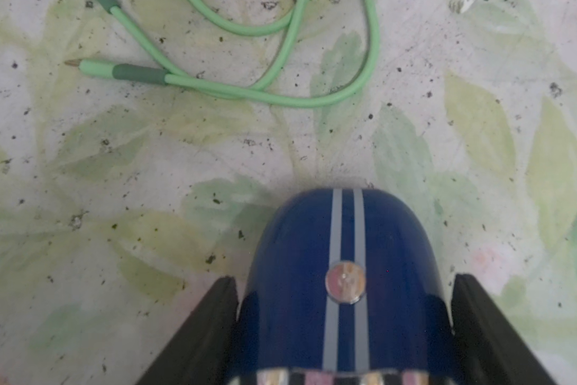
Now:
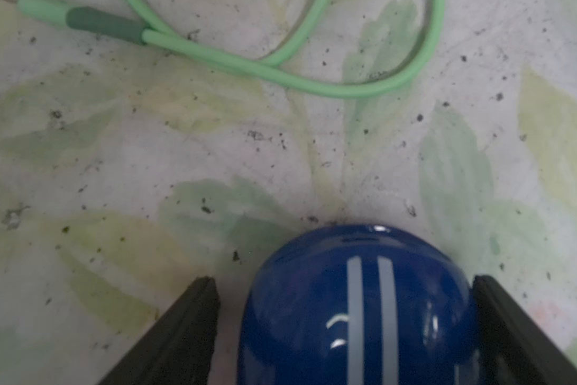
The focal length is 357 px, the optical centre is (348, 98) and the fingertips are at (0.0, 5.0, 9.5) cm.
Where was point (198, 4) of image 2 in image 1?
[202, 53]
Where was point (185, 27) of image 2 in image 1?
[194, 70]
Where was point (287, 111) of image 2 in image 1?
[271, 122]
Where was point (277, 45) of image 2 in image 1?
[261, 75]
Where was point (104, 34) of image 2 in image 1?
[138, 81]
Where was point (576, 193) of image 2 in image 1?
[497, 161]
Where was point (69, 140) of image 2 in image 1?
[115, 160]
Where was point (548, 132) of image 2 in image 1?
[470, 116]
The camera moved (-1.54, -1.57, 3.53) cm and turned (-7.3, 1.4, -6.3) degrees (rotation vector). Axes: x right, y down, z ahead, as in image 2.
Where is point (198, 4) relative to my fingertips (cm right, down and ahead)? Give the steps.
Same point in image 1: (202, 53)
Lens distortion: small
With the camera's turn undone = (202, 53) rotated by (7.3, -1.4, 6.3) degrees = (196, -12)
Disparity in y = -12 - 4 = -16 px
Pixels from centre = -12 - 98 = -110 px
Depth = (focal length * move down - pixels from centre * move ahead) / disparity = (357 * (-1.57) - (-110) * 3.53) / (-16) = (-560.49 - (-388.3)) / (-16) = -172.19 / (-16) = 10.8 cm
Right of the camera: about -4.6 cm
Down from the camera: about -2.7 cm
From the fingertips = (right, down, depth) - fingertips = (-4.6, -2.7, 10.8) - (0.0, 5.0, 9.5) = (-4.6, -7.7, 1.3) cm
Between the fingers? no
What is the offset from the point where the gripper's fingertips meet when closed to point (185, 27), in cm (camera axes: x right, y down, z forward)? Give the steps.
Same point in image 1: (194, 70)
Lens distortion: small
With the camera's turn undone = (194, 70) rotated by (7.3, -1.4, 6.3) degrees = (187, 5)
Disparity in y = 5 - 27 = -22 px
Pixels from centre = 5 - 98 = -93 px
Depth = (focal length * move down - pixels from centre * move ahead) / disparity = (357 * (-1.57) - (-93) * 3.53) / (-22) = (-560.49 - (-328.29)) / (-22) = -232.2 / (-22) = 10.6 cm
Right of the camera = (x - centre x) * depth / focal length = (185 - 348) * 10.6 / 357 = -4.8 cm
Down from the camera = (y - centre y) * depth / focal length = (27 - 98) * 10.6 / 357 = -2.1 cm
From the fingertips = (right, down, depth) - fingertips = (-4.8, -2.1, 10.6) - (0.0, 5.0, 9.5) = (-4.8, -7.1, 1.1) cm
Between the fingers? no
